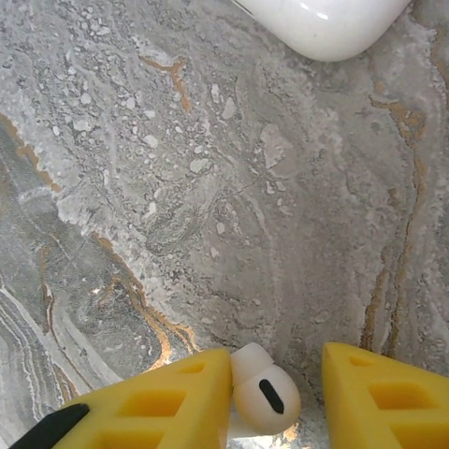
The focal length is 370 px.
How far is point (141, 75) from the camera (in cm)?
10.2
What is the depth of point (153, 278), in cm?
10.3
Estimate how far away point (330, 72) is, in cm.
9.2
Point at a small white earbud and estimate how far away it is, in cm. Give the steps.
Position in the image: (266, 393)
Edge pixels: (233, 390), (297, 392)
Span in the image = √((297 - 233)² + (392 - 390)²) = 64 px
Actual span ≈ 1.5 cm
Depth = focal length × actual span / span in the image = 370 × 1.5 / 64 = 8.7 cm
